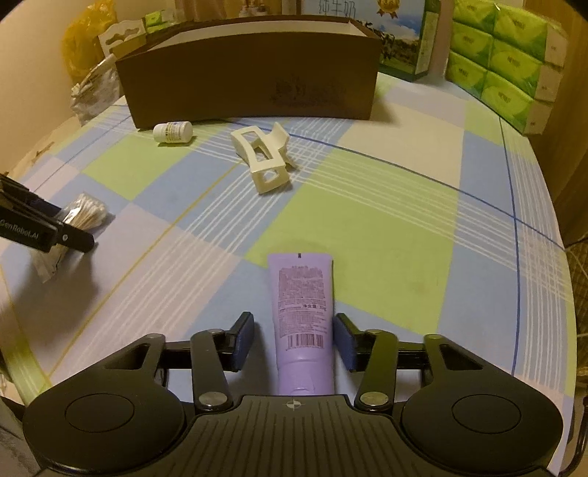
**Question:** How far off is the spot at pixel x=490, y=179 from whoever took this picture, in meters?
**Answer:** 0.262 meters

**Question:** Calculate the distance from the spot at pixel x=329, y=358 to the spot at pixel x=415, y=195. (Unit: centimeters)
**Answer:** 18.6 centimeters

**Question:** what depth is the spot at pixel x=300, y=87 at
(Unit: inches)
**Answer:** 11.4 inches

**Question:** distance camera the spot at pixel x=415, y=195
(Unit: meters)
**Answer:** 0.242 meters

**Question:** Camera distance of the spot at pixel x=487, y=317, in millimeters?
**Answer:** 166 millimeters

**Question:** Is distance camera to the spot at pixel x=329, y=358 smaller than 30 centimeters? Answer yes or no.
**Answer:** Yes

